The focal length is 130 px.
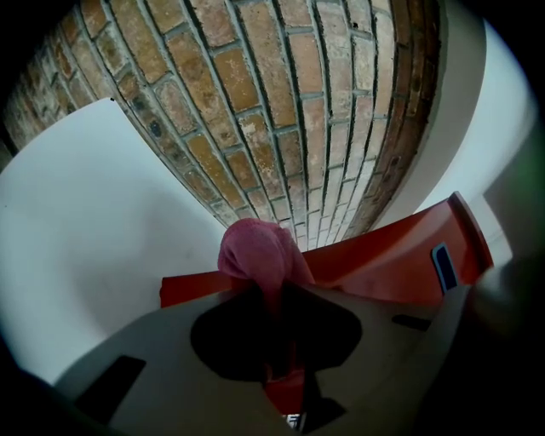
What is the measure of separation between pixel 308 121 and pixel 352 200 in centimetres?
35.1

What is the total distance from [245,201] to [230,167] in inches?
4.63

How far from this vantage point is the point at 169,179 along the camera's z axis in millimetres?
235

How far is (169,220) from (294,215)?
1.237 feet

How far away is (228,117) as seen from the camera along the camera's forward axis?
0.187 meters

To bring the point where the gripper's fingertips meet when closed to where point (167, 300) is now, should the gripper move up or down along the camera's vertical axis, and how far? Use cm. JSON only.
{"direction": "down", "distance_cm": 6.5}

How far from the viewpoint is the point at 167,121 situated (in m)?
0.161

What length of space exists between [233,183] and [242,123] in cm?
14.5

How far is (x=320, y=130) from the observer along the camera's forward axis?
0.229m

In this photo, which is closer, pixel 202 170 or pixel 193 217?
pixel 202 170

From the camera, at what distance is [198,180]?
11.15 inches

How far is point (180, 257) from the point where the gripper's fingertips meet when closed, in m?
0.231

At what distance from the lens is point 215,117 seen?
0.182 m

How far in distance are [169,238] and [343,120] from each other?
0.428m

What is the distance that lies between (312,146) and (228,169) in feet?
0.637

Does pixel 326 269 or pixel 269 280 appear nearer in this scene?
pixel 269 280

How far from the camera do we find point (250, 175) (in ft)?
0.982

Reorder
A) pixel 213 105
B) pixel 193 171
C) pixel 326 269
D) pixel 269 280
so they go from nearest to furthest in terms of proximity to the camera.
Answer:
pixel 269 280 → pixel 326 269 → pixel 213 105 → pixel 193 171

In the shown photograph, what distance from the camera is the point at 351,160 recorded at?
0.297 m

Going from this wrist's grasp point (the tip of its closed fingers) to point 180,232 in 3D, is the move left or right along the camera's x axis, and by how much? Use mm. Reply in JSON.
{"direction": "left", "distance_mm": 208}

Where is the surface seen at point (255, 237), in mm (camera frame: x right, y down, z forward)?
(-14, 14, 101)

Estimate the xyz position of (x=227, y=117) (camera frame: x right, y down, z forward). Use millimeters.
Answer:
(-79, -182, 187)

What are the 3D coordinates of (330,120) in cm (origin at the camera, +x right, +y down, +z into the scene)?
(11.9, -20.2, 21.1)

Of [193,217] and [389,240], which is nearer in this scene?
[389,240]

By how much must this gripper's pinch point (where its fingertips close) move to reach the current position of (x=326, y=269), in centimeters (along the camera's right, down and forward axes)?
(4.7, -0.3, 1.0)

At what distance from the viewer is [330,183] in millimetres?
358

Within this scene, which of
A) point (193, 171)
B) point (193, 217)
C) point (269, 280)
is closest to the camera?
point (269, 280)
